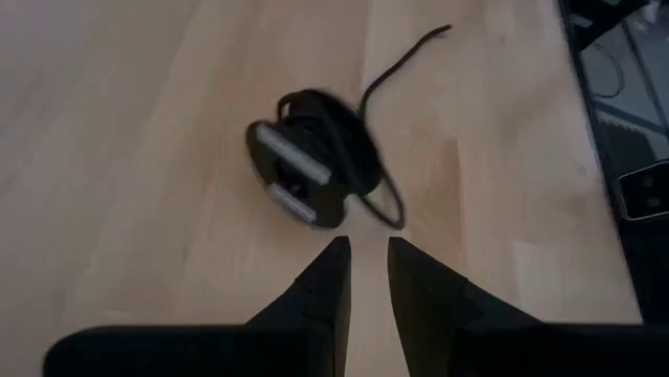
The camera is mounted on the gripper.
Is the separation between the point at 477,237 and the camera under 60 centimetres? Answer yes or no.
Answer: Yes
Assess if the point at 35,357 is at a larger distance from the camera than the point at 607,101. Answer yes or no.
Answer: No
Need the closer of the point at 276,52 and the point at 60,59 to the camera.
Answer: The point at 60,59
